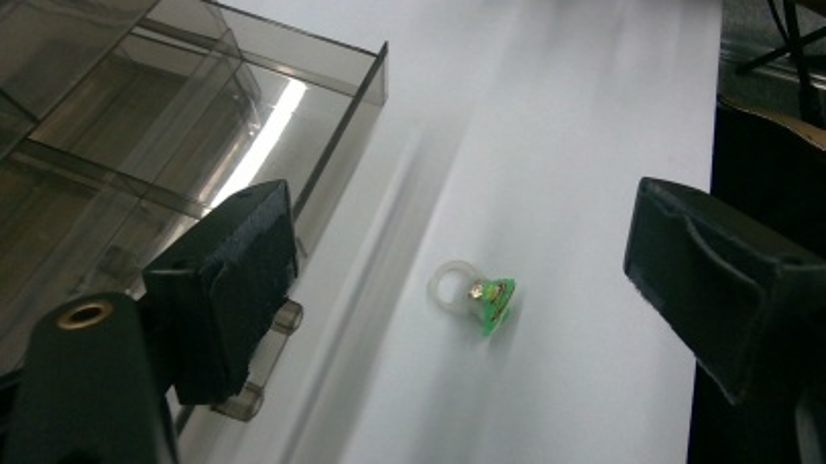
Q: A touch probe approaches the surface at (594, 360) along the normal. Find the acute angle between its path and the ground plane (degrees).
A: 90
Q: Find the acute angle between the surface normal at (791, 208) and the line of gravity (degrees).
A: 8
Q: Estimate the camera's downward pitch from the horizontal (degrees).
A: 64
